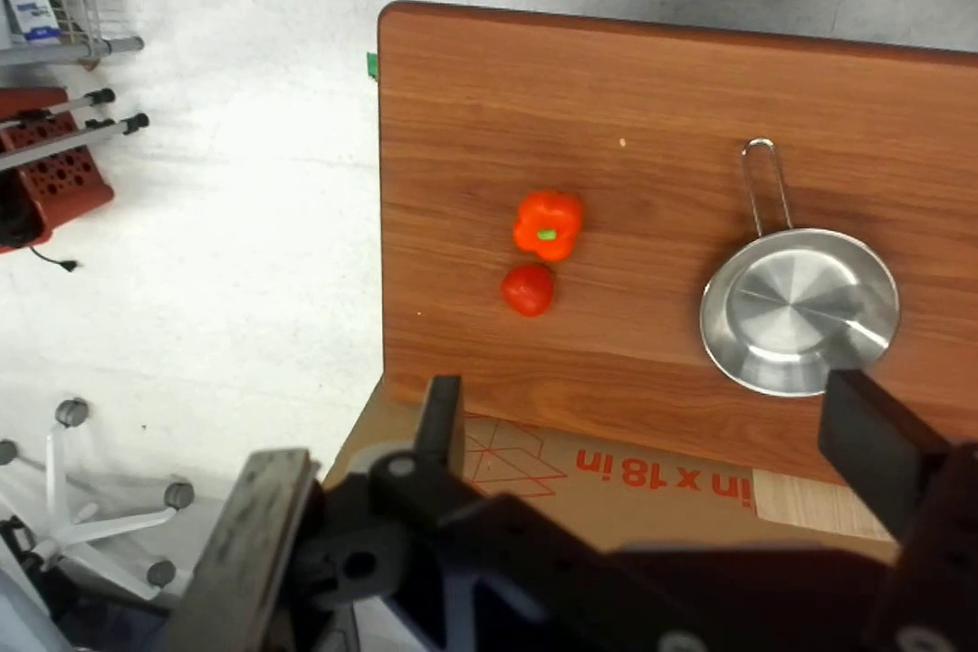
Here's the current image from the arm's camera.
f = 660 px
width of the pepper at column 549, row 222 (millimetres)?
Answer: It's about 45 millimeters across.
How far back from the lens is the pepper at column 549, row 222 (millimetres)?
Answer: The depth is 456 millimeters.
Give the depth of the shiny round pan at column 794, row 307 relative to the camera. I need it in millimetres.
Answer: It's about 503 millimeters away.
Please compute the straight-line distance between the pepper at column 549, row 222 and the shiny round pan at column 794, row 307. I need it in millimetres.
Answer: Approximately 202 millimeters.
